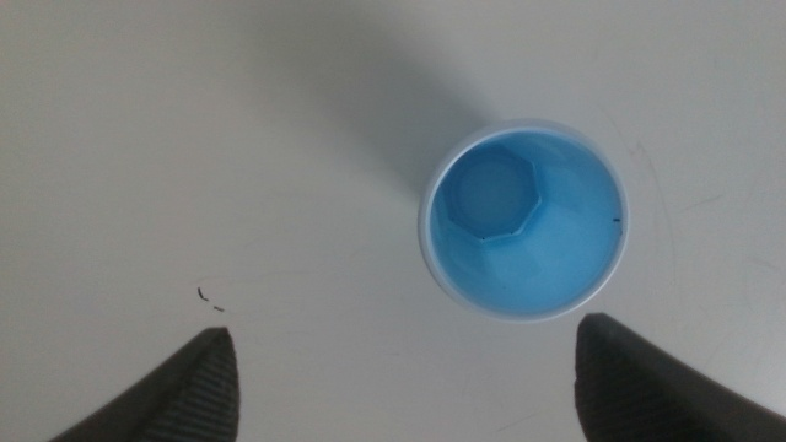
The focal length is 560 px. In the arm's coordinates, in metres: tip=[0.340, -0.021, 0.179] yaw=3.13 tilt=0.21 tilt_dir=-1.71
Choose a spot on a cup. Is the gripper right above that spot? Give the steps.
Cup: at (522, 219)
Spot straight below the gripper: (394, 238)
Error right in the picture ≈ 0.060 m
Error up in the picture ≈ 0.009 m
Picture right, in the arm's axes = (cos(yaw), sin(yaw)) = (cos(3.13), sin(3.13)) = (-1.000, 0.012)
Picture up, in the arm's axes = (-sin(yaw), cos(yaw)) = (-0.012, -1.000)
Move = error right · picture right + error up · picture up = 0.060 · (-1.000, 0.012) + 0.009 · (-0.012, -1.000) = (-0.060, -0.008) m
Goal = tip + move = (0.340, -0.021) + (-0.060, -0.008) = (0.280, -0.029) m
Length of the move = √((-0.060)² + (-0.008)²) = 0.061 m
Lined up (within 0.02 m)? 0.061 ≥ 0.02, so no
